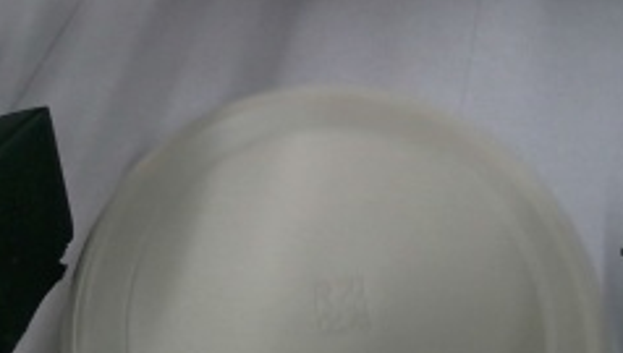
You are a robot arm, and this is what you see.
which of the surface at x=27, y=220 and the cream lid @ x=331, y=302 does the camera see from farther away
cream lid @ x=331, y=302
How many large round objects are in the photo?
There is one large round object.
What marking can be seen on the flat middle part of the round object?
A faint, square-shaped embossed mark
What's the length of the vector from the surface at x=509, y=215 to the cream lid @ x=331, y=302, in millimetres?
42
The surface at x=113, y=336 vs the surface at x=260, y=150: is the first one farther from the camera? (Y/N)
N
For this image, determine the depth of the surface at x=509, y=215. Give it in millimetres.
118
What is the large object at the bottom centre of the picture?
It is a round, off-white plate or lid with a raised rim.
